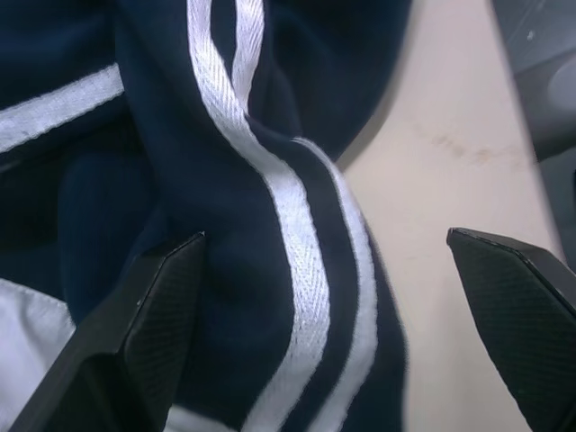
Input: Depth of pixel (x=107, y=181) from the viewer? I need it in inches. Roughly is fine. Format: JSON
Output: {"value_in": 4}
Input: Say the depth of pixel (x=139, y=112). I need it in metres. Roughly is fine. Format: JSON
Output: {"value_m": 0.10}
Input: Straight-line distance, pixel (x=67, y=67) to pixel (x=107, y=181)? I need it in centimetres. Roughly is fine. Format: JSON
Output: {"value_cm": 3}
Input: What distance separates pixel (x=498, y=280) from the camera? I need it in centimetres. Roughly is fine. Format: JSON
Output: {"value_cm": 8}
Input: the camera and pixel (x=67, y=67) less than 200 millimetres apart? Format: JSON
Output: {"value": true}
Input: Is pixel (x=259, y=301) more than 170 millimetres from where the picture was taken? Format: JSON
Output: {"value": false}
